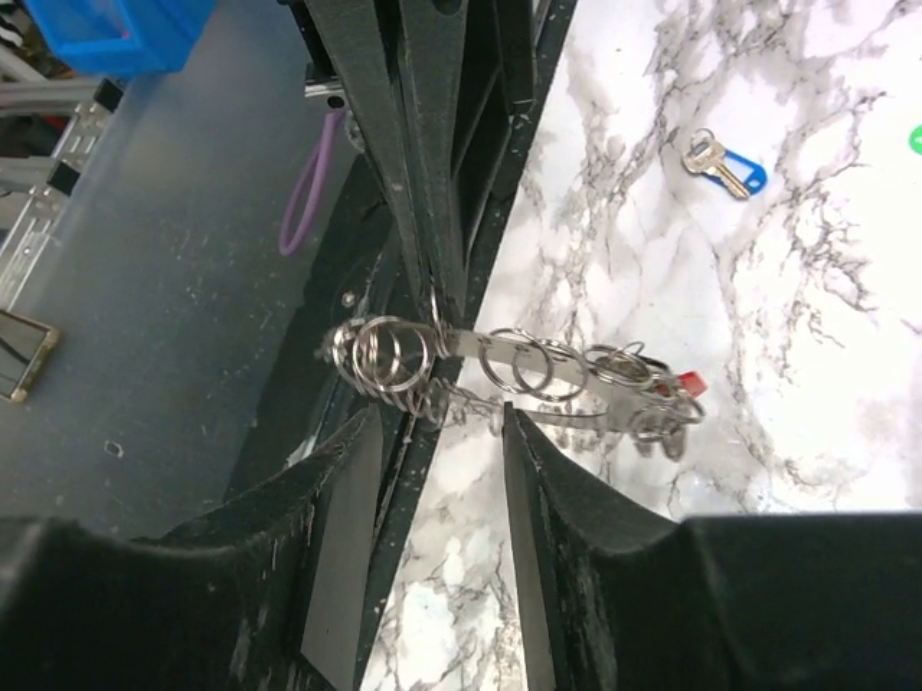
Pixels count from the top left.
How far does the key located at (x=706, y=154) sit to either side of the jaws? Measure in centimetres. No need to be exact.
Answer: right: 17 centimetres
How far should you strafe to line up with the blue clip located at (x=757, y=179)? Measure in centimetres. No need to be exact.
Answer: right: 19 centimetres
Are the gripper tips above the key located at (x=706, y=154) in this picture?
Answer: no
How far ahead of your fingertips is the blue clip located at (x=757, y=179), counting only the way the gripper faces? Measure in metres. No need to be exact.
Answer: approximately 0.23 metres
